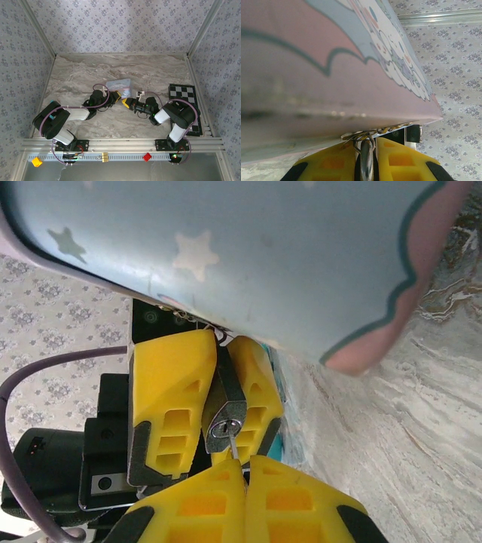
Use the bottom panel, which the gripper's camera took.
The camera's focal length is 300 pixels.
what is distance of the padlock at <225, 415> to the camera
Answer in cm. -> 10.3 cm.
Which is closer: point <427, 532>, the key at <235, 448>? -> The key at <235, 448>.
Which of point <45, 476> and point <25, 291> is at the front, depth-wise? -> Point <45, 476>.
depth from camera for point <406, 455>
Answer in cm. -> 18.2 cm.
So how far away from us is point <355, 477> in this picture (cm)? -> 25.8 cm.
What's the range from the camera to point <112, 484> (cm)? -> 14.5 cm.
